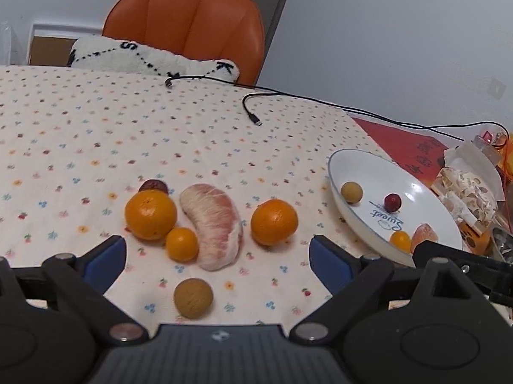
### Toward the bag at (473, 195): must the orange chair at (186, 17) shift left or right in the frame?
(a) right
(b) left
a

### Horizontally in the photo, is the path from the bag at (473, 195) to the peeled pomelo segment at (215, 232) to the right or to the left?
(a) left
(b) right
a

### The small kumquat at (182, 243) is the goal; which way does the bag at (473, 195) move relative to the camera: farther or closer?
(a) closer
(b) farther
a

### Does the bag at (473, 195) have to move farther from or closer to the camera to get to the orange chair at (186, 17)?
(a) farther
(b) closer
a

